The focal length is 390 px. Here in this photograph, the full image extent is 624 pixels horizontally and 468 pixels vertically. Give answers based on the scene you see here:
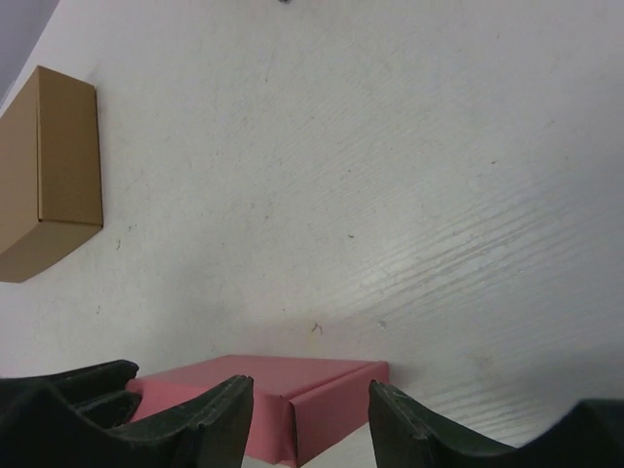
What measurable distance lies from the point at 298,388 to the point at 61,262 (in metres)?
0.444

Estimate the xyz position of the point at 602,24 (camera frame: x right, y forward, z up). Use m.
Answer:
(0.123, 0.160, 0.087)

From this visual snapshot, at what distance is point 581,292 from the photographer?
157 mm

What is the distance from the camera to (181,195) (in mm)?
333

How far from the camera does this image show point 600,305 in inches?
6.00

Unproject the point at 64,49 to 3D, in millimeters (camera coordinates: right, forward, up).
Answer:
(-341, 527, 255)

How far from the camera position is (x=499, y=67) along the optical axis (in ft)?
0.600

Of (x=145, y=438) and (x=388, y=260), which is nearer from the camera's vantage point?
(x=145, y=438)

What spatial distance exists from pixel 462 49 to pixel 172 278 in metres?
0.275

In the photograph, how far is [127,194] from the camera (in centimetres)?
39.0

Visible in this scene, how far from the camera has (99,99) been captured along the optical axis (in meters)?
0.447

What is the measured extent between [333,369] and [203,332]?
145mm

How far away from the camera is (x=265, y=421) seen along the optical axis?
145mm

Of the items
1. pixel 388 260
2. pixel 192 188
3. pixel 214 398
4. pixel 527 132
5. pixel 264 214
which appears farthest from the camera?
pixel 192 188

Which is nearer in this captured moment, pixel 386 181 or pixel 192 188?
pixel 386 181

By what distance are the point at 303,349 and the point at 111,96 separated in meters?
0.368

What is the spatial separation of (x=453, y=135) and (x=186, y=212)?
22.4 centimetres

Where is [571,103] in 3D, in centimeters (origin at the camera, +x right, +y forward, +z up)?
(11.3, 16.4, 5.6)

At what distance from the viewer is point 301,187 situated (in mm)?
252

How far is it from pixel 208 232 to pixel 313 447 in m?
0.197

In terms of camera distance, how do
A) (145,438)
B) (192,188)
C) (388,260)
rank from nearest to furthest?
(145,438), (388,260), (192,188)

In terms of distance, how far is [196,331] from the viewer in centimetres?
30.6

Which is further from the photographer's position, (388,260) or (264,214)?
(264,214)
